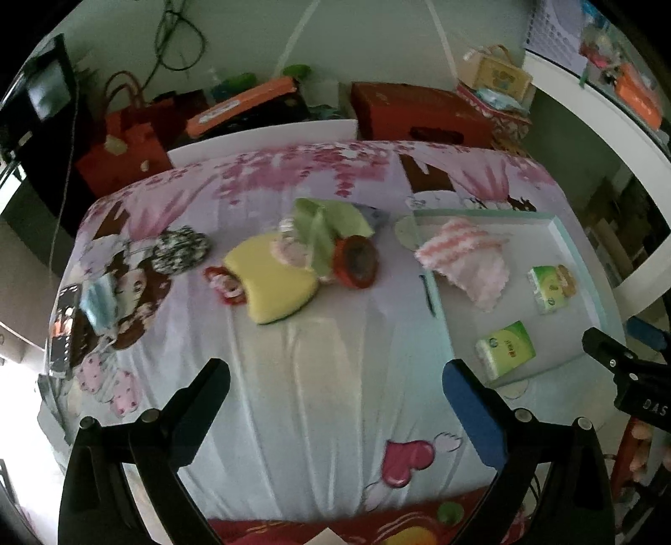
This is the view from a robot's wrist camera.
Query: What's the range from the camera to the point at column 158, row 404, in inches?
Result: 8.6 inches.
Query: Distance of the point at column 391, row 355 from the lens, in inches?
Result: 9.9 inches.
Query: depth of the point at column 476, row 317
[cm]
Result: 26.5 centimeters.
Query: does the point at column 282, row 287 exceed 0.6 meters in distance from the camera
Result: No.
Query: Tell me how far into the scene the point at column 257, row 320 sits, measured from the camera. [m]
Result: 0.251 meters.
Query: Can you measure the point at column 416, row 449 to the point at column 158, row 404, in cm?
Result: 27.7 centimeters.
